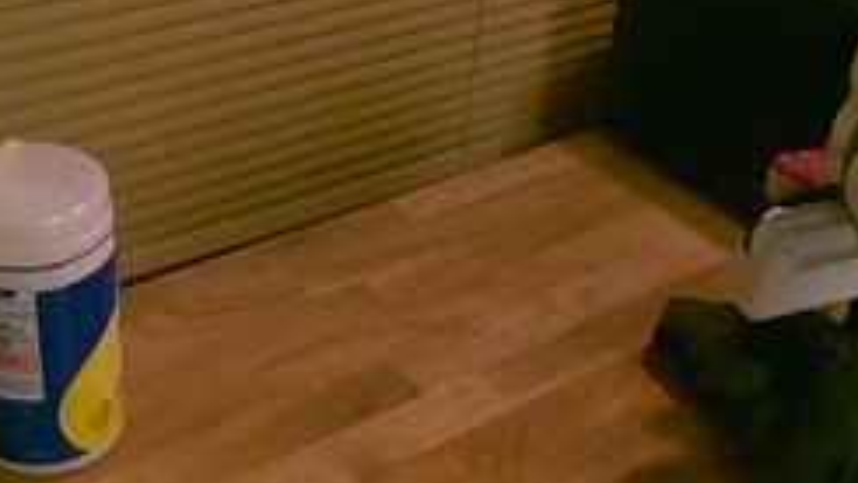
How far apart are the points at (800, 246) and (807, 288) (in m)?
0.044
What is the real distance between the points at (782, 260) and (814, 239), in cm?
2.5
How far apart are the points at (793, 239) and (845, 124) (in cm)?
8.1
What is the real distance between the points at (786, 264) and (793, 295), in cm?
3.5
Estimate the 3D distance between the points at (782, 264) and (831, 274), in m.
0.051
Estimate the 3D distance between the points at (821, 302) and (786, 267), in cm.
5.8
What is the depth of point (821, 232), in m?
0.920
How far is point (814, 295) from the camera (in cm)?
95.6
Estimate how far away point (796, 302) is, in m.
0.953
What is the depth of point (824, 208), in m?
0.922
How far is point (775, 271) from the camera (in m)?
0.922
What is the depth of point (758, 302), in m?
0.936
